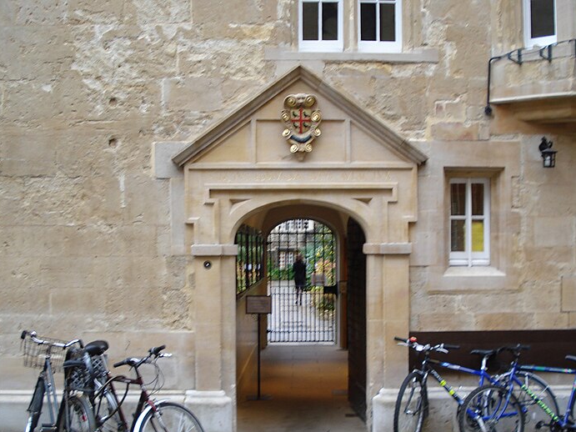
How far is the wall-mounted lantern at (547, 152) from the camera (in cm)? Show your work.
Endpoints: (544, 136), (552, 168)
True size ≈ 34.3 cm
Apparent size = sqrt((552 - 544)^2 + (168 - 136)^2) = 33 px
Focal length ≈ 660 px
Depth = focal length * true size / apparent size = 660 * 34.3 / 33 = 686.0 cm
